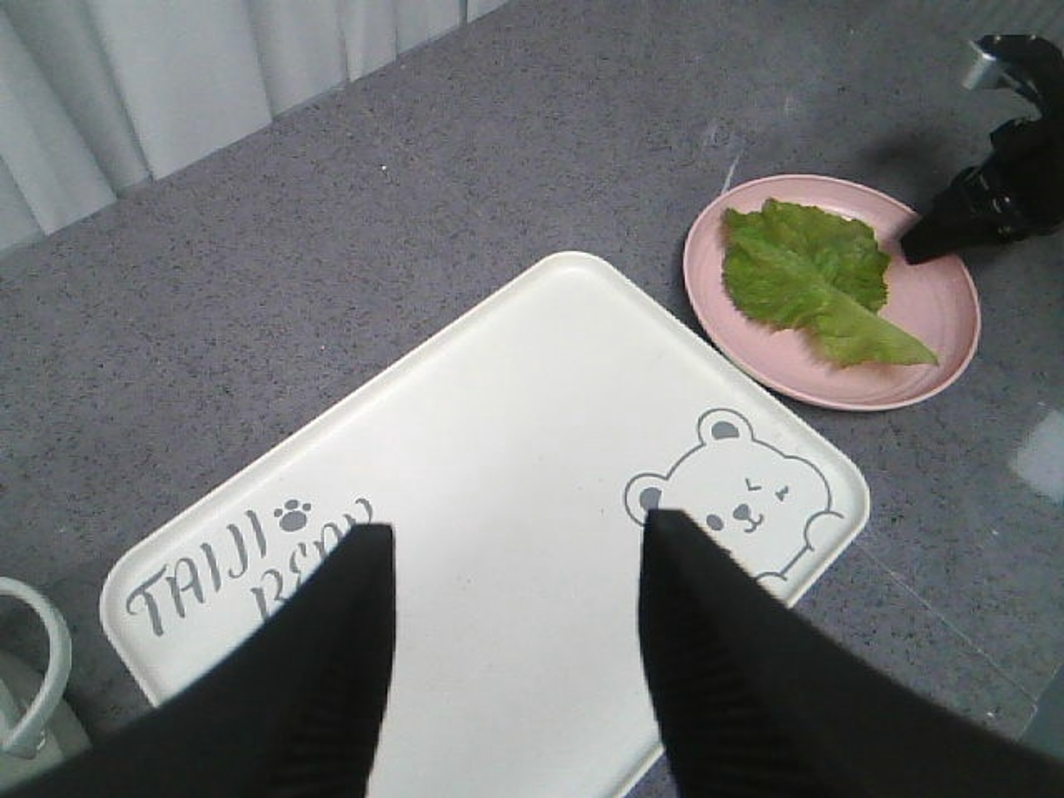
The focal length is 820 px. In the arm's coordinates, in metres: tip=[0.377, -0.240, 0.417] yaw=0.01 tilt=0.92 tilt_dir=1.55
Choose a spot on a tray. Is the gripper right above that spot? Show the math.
Tray: pixel (516, 448)
Going straight down, the gripper lands at: (462, 777)
Gap right in the picture ≈ 0.027 m
Gap up in the picture ≈ 0.181 m
Picture right, in the arm's axes = (cos(yaw), sin(yaw)) = (cos(0.01), sin(0.01)) = (1.000, 0.010)
Picture up, in the arm's axes = (-sin(yaw), cos(yaw)) = (-0.010, 1.000)
Move = gap right · picture right + gap up · picture up = 0.027 · (1.000, 0.010) + 0.181 · (-0.010, 1.000) = (0.025, 0.181) m
Goal = tip + move = (0.377, -0.240) + (0.025, 0.181) = (0.402, -0.059) m
Distance to move = √(0.025² + 0.181²) = 0.183 m
Lined up (within 0.02 m)? 0.183 ≥ 0.02, so no
